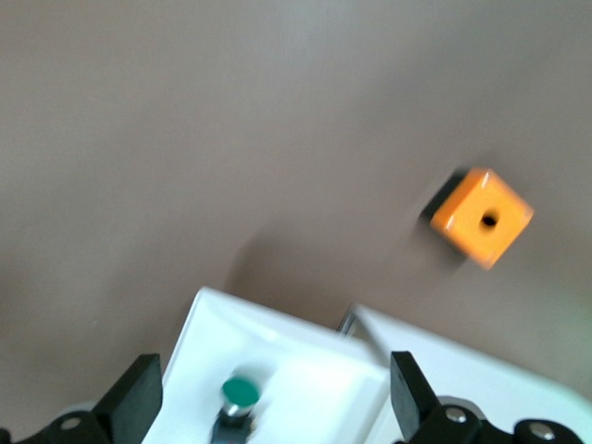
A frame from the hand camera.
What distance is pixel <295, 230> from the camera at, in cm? Close to 45.3 centimetres.
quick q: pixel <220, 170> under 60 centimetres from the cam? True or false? True.
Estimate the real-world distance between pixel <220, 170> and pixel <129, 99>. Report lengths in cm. Estimated: 11.7 centimetres.
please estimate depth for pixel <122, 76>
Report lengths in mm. Estimated at 396 millimetres.
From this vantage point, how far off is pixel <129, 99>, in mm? Close to 401 millimetres.
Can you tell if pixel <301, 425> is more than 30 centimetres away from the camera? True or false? True.
